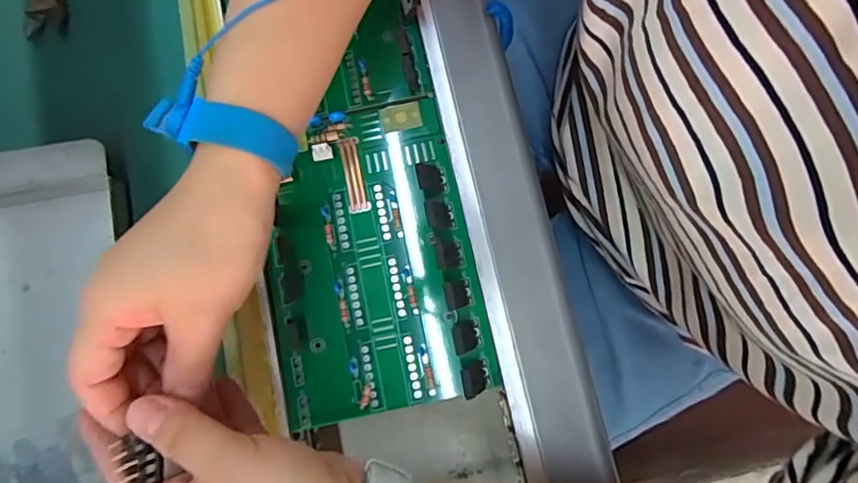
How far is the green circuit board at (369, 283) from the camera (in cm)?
32.9
